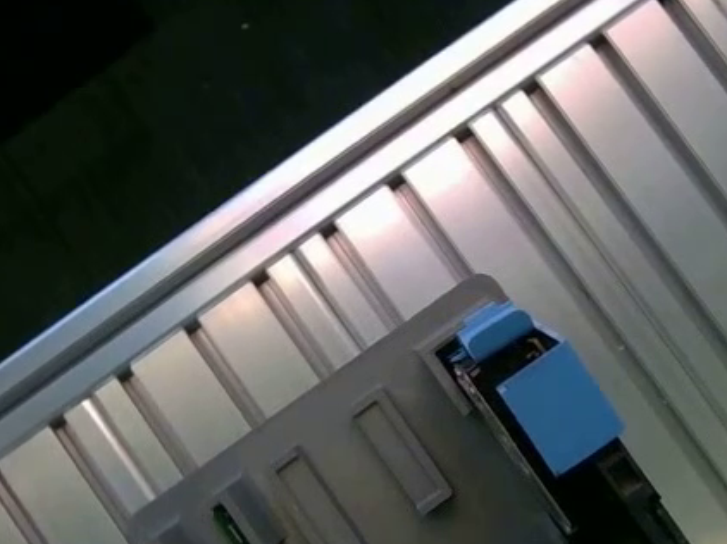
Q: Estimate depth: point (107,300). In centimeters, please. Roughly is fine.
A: Estimated at 34 centimeters.
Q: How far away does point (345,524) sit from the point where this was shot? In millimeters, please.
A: Somewhere near 302 millimeters.
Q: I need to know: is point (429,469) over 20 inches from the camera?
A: no
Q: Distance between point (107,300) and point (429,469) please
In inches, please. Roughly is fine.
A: roughly 7 inches
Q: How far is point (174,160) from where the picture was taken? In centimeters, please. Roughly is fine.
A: It's 123 centimeters away.
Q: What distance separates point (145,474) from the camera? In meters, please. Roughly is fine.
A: Close to 0.33 meters.
